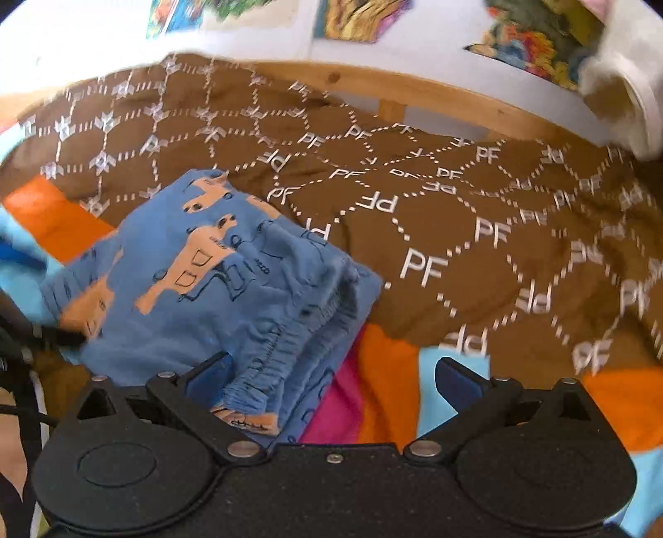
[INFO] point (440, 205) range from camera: 26.2 cm
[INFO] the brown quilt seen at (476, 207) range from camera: 26.0 cm
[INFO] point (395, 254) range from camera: 23.7 cm
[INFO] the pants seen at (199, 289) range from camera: 16.9 cm
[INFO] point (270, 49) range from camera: 50.9 cm
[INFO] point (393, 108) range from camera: 45.5 cm
